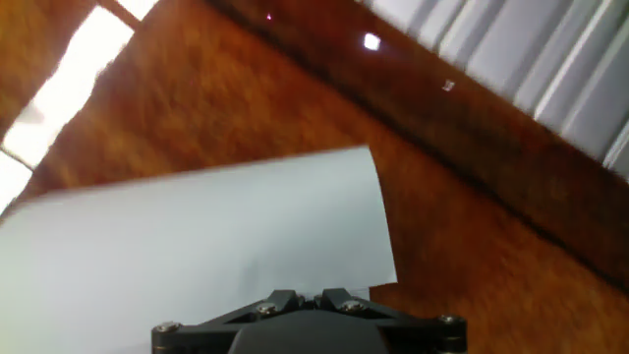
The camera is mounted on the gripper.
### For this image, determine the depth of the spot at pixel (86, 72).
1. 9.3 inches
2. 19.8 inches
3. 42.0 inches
1.

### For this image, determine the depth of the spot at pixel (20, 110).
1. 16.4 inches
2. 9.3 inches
2.

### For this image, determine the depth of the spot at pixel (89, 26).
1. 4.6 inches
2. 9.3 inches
2.

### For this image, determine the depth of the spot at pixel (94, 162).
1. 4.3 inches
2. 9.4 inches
2.

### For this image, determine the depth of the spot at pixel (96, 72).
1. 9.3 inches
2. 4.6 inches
1.

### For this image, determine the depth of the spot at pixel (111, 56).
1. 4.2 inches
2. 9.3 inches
2.

